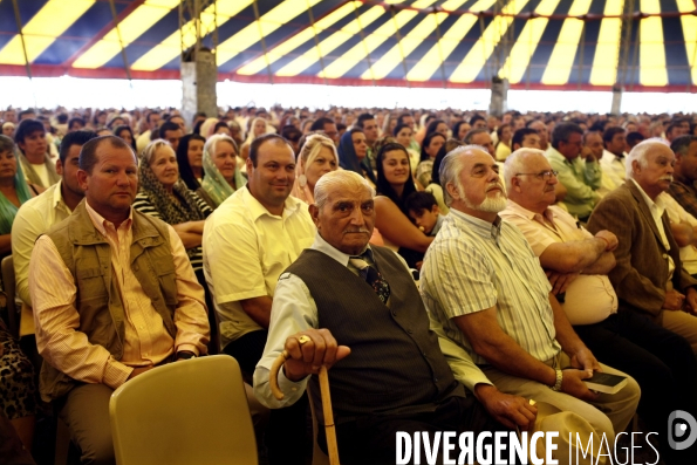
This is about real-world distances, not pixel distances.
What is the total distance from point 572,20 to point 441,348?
2193 cm

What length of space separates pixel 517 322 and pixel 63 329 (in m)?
1.48

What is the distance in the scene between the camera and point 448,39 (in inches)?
851

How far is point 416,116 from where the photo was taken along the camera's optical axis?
15.7 meters

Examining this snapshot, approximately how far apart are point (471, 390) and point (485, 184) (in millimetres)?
736

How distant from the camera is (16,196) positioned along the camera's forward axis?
327 cm

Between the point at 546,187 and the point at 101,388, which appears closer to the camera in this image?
the point at 101,388

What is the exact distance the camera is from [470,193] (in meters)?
2.30

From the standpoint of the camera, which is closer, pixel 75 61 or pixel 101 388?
pixel 101 388

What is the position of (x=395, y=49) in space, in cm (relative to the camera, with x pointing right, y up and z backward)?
(156, 606, -2129)

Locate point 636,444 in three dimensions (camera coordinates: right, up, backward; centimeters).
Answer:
(123, -90, -273)

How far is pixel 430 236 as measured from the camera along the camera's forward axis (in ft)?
11.3

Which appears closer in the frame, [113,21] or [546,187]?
[546,187]

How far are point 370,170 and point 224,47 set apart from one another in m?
13.5

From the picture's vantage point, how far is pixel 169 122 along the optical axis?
17.4 ft

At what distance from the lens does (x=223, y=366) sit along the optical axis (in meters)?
1.72

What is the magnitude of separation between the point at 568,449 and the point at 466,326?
489 millimetres

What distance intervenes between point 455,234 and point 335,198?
49 cm

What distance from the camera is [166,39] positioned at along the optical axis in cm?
1588

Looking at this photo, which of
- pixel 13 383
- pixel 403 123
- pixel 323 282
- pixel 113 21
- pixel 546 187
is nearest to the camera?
pixel 323 282

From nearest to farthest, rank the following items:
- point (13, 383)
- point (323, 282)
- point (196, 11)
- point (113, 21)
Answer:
point (323, 282), point (13, 383), point (196, 11), point (113, 21)

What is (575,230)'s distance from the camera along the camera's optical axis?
288 cm

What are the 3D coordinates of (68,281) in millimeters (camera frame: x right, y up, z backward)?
(-889, -156, -2038)
